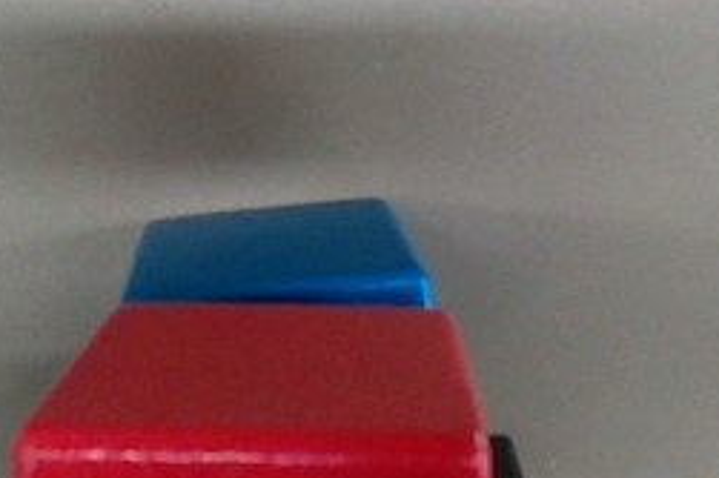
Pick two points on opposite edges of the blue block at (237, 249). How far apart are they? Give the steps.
Real size ≈ 4.9 cm
Opposite edges: (139, 248), (417, 253)
Size in pixels = sqrt((417 - 139)^2 + (253 - 248)^2) = 278 px
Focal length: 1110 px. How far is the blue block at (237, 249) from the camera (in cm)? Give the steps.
Distance = focal length * real size / size in pixels = 1110 * 4.9 / 278 = 19.6 cm
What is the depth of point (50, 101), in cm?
21.1
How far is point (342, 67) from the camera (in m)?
0.216
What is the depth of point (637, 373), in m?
0.231
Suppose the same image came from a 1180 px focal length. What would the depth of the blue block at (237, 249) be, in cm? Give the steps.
Distance = focal length * real size / size in pixels = 1180 * 4.9 / 278 = 20.8 cm
